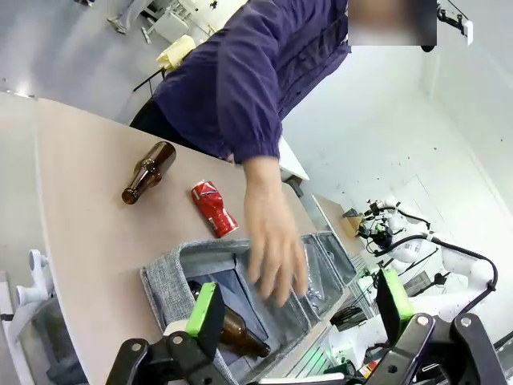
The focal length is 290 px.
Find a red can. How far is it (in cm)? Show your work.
Location: (214, 208)
Edges: (198, 183), (229, 233)
Apparent size = √((229 - 198)² + (233 - 183)²) = 59 px
Physical size ≈ 12.7 cm
Distance from the camera = focal length · physical size / apparent size = 290 · 12.7 / 59 = 62.4 cm
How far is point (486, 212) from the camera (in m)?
3.031
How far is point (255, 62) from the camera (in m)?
0.475
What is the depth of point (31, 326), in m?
0.775
